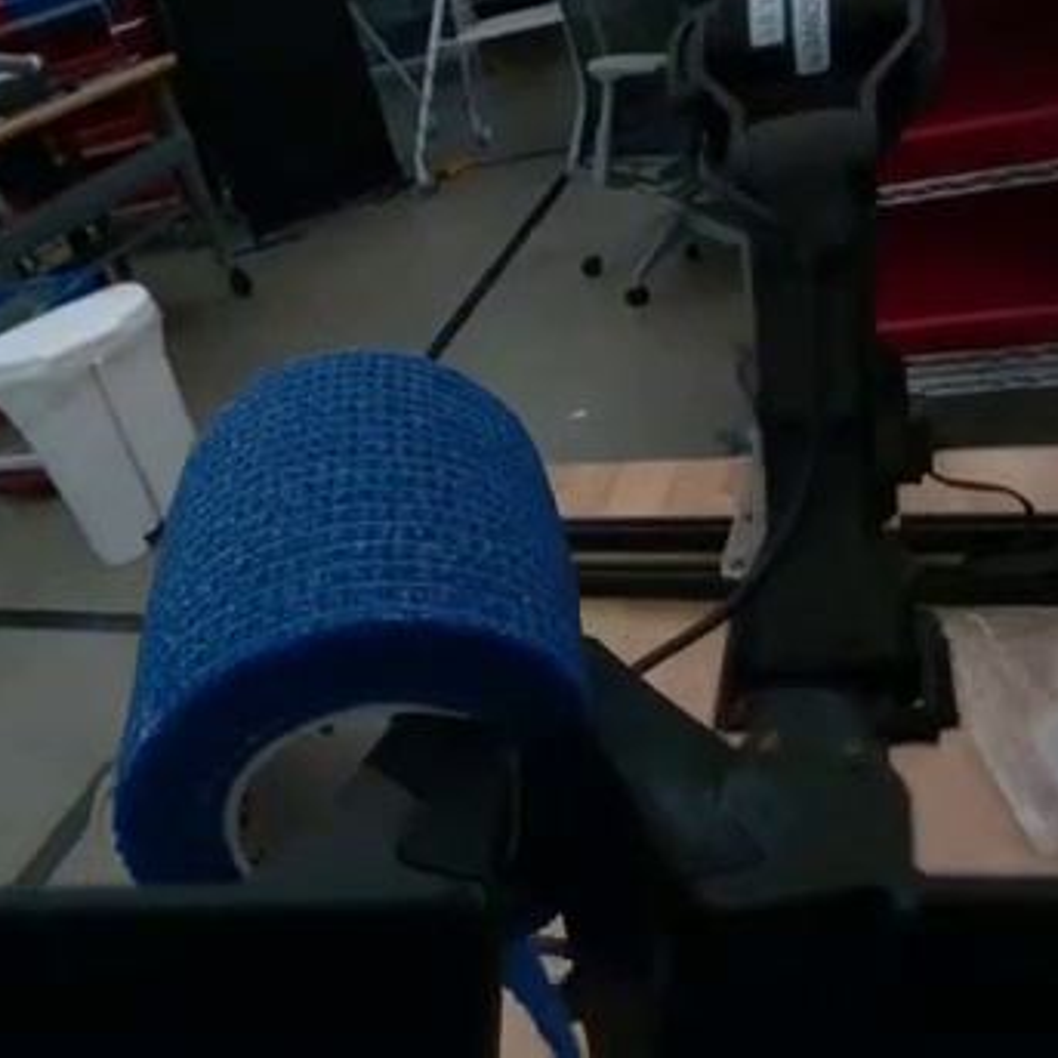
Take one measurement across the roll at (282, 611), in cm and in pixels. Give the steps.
True size: about 4.7 cm
Opposite edges: (136, 678), (548, 489)
Size in the image = sqrt((548 - 136)^2 + (678 - 489)^2) = 453 px
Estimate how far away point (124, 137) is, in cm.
415.9
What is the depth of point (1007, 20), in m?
1.625
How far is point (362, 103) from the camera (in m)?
4.940
